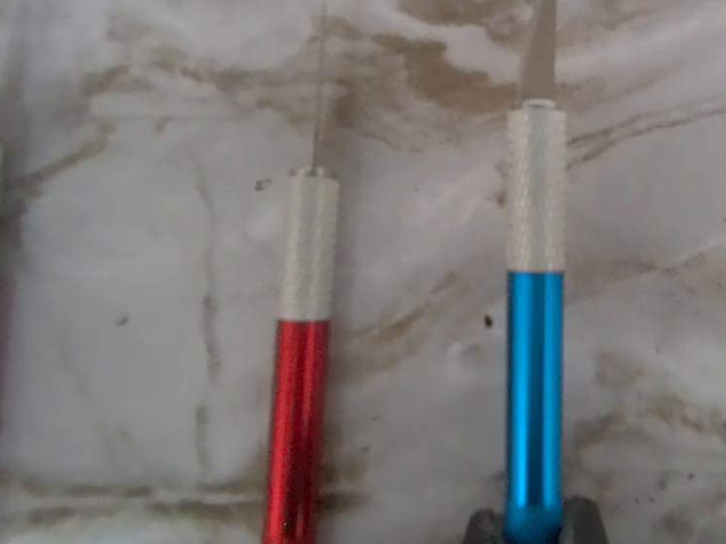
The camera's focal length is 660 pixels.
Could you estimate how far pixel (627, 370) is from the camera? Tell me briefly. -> The estimated depth of pixel (627, 370) from the camera is 9.6 cm.
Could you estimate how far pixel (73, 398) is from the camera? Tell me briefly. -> The estimated depth of pixel (73, 398) from the camera is 11.7 cm.
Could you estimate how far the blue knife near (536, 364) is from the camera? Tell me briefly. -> The estimated depth of the blue knife near (536, 364) from the camera is 9.2 cm.
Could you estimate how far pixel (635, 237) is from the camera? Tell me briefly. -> The estimated depth of pixel (635, 237) from the camera is 9.5 cm.
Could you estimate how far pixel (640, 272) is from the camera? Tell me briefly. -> The estimated depth of pixel (640, 272) from the camera is 9.5 cm.
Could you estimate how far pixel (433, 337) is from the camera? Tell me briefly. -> The estimated depth of pixel (433, 337) from the camera is 10.3 cm.
